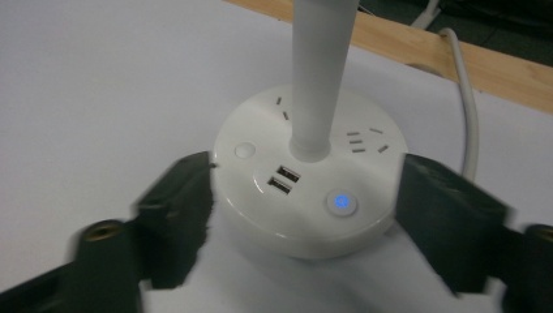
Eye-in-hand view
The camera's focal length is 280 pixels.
[request] Which has the lower depth value, the surface at (274, 76) or the surface at (51, 252)?
[reply] the surface at (51, 252)
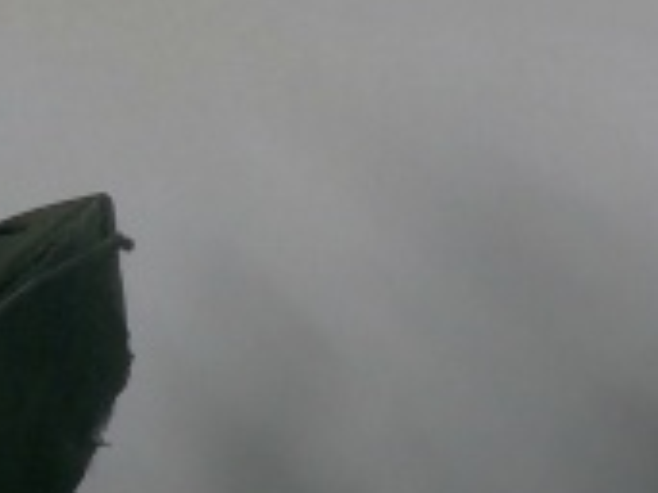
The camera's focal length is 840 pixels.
[request] Which has the lower depth value, the surface at (386, 171) or the surface at (194, 467)?
[reply] the surface at (194, 467)
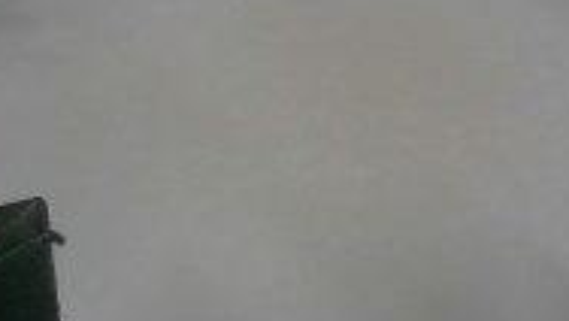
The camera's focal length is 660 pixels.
[request] Which has the lower depth value, the surface at (22, 252) or the surface at (449, 216)?
[reply] the surface at (22, 252)
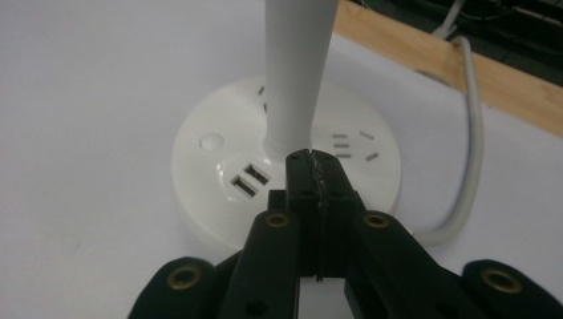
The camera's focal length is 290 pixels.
[request] Which has the lower depth value, the surface at (498, 153) or the surface at (340, 134)?
[reply] the surface at (340, 134)
